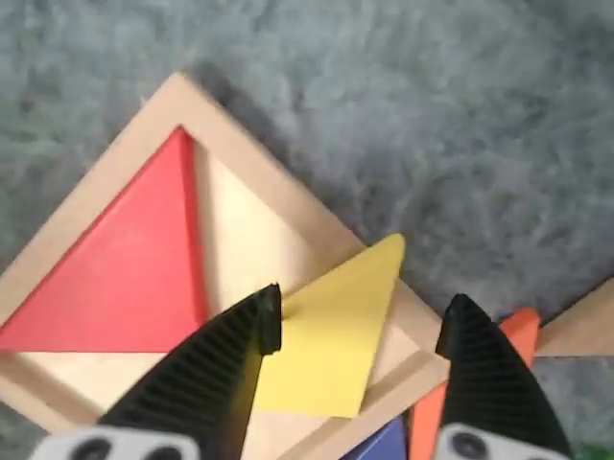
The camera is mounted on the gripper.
<question>For this image, determine the depth of the yellow triangle at (336, 335). Answer in a sentence.</question>
<answer>The depth of the yellow triangle at (336, 335) is 132 millimetres.</answer>
<question>need distance pixel (81, 250) to the yellow triangle at (336, 335)
Answer in a sentence.</question>
<answer>Pixel (81, 250) and the yellow triangle at (336, 335) sit about 80 millimetres from each other.</answer>
<question>Is pixel (68, 211) at less than 300 millimetres from the camera? Write 1 for yes and 0 for no.</question>
<answer>1</answer>
<question>How far away from the viewer does pixel (81, 250) sit? Answer in a sentence.</question>
<answer>The depth of pixel (81, 250) is 129 millimetres.</answer>
<question>Could you figure out which of pixel (578, 172) and pixel (591, 392) is farther away? Answer in a sentence.</question>
<answer>As for pixel (578, 172) and pixel (591, 392), the farther away is pixel (591, 392).</answer>
<question>What's the z-distance of pixel (448, 95) from the camera? Answer in a sentence.</question>
<answer>Along the camera's viewing axis, pixel (448, 95) is 118 millimetres out.</answer>
<question>Pixel (287, 178): less than 90 millimetres from camera? Write 1 for yes and 0 for no.</question>
<answer>0</answer>
